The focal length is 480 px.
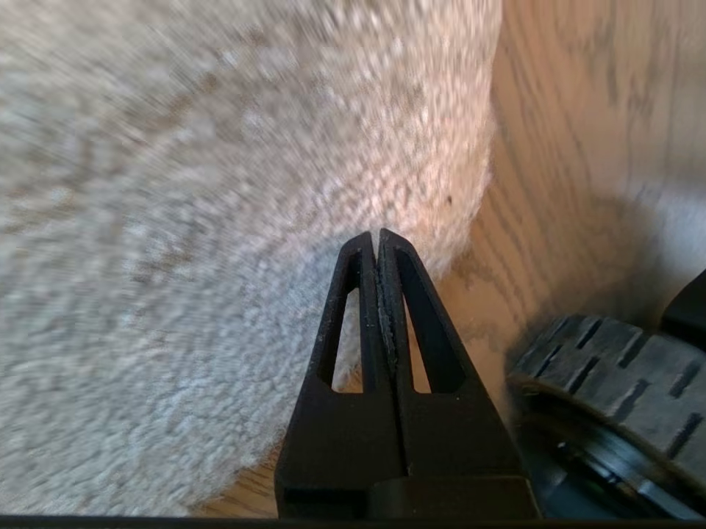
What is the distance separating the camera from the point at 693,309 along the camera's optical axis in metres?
0.333

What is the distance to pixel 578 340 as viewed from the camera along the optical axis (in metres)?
0.260

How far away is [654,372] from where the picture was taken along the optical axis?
0.231m

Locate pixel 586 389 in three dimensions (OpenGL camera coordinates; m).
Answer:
(0.115, -0.061, -0.238)

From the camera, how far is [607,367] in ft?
0.786

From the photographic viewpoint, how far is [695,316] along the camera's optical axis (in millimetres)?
328

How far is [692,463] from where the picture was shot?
8.30 inches

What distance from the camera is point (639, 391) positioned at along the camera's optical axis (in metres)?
0.227

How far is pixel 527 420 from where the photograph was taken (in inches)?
11.04

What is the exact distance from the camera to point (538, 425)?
0.274 m

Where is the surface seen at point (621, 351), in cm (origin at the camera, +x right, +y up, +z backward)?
(13.4, -4.4, -24.2)
